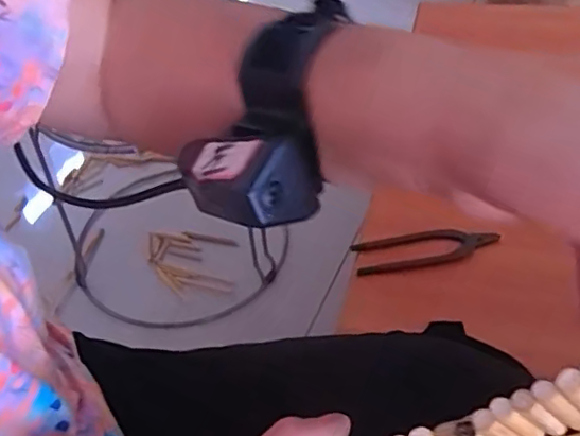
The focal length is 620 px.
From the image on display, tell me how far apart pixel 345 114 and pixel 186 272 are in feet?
2.485

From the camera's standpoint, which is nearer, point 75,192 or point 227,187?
point 227,187

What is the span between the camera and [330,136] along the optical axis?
0.249 metres

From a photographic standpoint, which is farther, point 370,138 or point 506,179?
point 370,138

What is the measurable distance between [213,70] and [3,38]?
0.094m

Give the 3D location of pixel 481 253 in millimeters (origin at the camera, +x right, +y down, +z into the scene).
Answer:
(205, 39, 680)

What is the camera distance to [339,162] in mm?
253

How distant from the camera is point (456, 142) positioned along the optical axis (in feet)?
0.668

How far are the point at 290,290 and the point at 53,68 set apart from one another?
2.612 feet

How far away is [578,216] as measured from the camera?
0.180m

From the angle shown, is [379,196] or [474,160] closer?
[474,160]

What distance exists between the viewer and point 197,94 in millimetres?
290

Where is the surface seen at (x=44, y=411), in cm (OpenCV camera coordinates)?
(-12.5, 9.8, 30.2)

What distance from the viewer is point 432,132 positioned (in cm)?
21.0

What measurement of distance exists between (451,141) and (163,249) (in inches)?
33.81

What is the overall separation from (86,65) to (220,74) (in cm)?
8.3

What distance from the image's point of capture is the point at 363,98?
0.234 meters

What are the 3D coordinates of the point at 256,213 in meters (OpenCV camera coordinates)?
(-0.013, -0.001, 0.231)

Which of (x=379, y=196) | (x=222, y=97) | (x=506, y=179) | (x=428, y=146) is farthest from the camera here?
(x=379, y=196)

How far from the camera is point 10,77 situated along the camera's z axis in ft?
0.937

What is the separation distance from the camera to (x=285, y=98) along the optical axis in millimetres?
257

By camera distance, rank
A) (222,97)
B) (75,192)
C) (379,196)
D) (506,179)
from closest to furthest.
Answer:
(506,179) → (222,97) → (379,196) → (75,192)

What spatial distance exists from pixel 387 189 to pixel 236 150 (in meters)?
0.519
